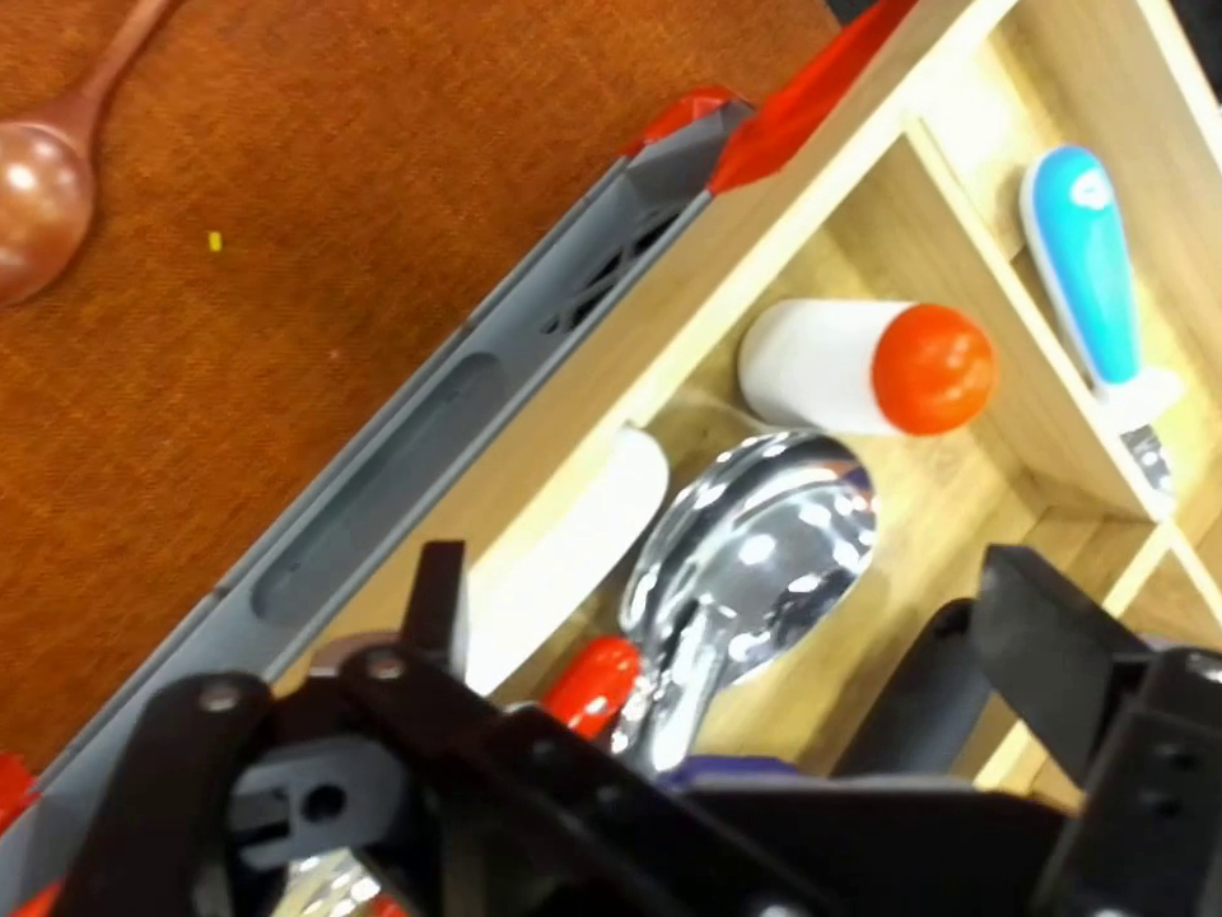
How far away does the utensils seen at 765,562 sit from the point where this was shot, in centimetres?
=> 23.0 centimetres.
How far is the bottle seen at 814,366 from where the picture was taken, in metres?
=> 0.223 metres.
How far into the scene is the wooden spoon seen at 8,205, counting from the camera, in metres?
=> 0.273 metres.
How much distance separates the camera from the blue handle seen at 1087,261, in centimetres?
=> 26.1 centimetres.
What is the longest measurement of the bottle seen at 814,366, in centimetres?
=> 6.4 centimetres.
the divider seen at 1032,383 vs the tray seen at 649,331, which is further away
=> The divider.
